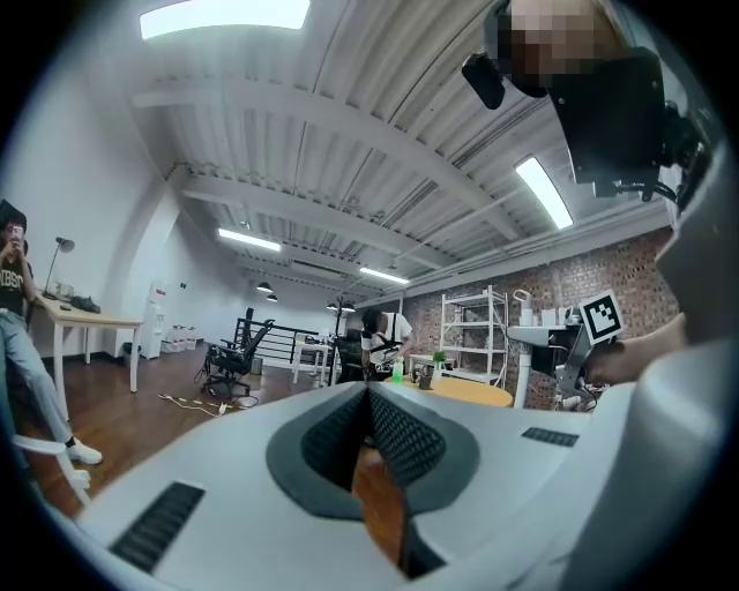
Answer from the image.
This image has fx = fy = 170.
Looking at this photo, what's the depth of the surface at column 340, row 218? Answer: 9.4 feet
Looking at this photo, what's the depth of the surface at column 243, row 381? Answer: 7.9 feet
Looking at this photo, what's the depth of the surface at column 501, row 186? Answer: 6.0 feet
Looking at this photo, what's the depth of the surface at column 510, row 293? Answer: 9.1 feet
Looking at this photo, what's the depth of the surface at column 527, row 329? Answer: 0.7 feet
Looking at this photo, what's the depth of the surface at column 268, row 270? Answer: 17.6 feet
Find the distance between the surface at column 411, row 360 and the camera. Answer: 13.3 feet
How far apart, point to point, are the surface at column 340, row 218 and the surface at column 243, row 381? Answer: 10.9 feet
